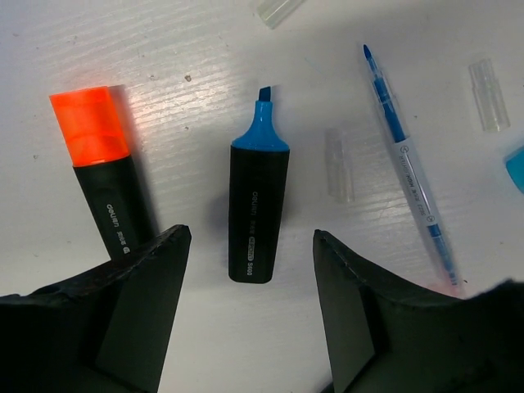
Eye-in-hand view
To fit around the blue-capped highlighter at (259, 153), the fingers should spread 2.6 cm.
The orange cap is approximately 2.5 cm in width.
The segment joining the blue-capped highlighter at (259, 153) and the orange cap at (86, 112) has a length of 7.9 cm.
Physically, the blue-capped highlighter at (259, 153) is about 9.9 cm in length.
